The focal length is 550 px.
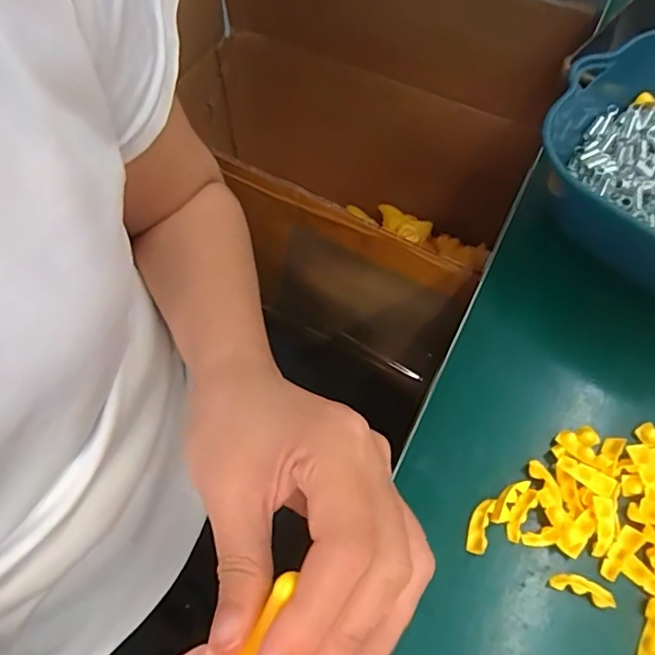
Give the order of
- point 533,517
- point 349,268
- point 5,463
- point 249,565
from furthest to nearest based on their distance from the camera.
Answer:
1. point 349,268
2. point 533,517
3. point 5,463
4. point 249,565

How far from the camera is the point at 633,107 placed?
38.4 cm

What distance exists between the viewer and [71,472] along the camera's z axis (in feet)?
0.89

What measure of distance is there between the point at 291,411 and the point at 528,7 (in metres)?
0.55

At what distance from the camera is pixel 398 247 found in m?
0.43

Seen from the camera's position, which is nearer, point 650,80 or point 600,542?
point 600,542

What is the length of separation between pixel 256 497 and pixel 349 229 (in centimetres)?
30.0

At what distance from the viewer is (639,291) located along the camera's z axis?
35.9cm

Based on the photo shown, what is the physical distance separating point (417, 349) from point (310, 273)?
0.395ft

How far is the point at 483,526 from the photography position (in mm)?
292

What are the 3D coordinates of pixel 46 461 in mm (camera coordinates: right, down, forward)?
(-126, 60, 247)

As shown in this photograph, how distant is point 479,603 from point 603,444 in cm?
11.2

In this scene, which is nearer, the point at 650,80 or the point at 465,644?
the point at 465,644

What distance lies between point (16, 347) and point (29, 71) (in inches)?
3.84

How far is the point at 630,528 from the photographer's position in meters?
0.29

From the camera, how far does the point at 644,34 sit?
1.199 feet

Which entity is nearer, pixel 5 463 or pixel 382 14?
pixel 5 463

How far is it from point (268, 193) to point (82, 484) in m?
0.28

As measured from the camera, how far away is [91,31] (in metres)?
0.21

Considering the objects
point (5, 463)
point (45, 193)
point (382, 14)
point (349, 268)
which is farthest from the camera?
point (382, 14)

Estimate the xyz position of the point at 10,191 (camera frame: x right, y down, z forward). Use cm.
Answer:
(-10.9, -4.7, 18.7)

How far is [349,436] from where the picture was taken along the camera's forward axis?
0.588ft

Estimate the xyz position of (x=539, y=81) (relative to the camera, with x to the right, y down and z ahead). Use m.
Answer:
(0.239, -0.279, 0.624)
